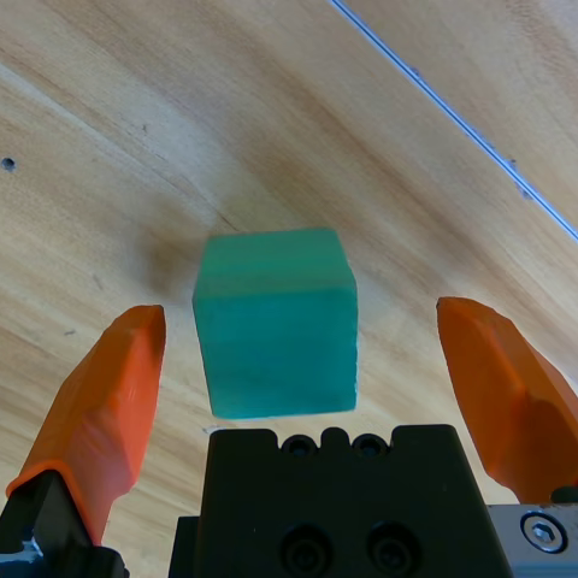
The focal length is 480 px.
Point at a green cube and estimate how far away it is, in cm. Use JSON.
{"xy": [278, 322], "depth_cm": 11.7}
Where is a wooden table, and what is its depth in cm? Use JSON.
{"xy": [70, 145], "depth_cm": 13.5}
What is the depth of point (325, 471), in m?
0.076
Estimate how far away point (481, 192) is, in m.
0.144
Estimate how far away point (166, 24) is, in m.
0.121
